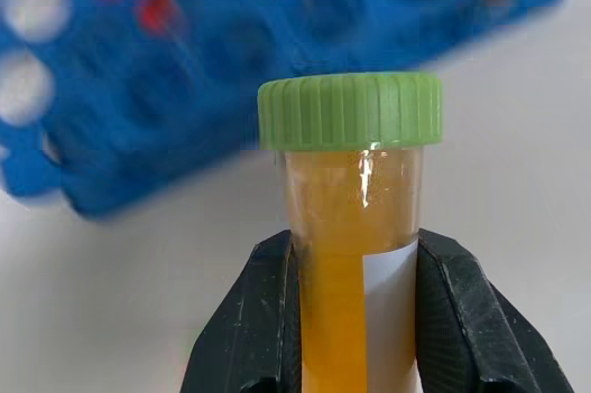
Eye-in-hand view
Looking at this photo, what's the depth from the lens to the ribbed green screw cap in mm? 71 millimeters.
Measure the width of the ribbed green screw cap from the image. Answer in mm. 12 millimeters.
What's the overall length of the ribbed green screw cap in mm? 32 millimeters.
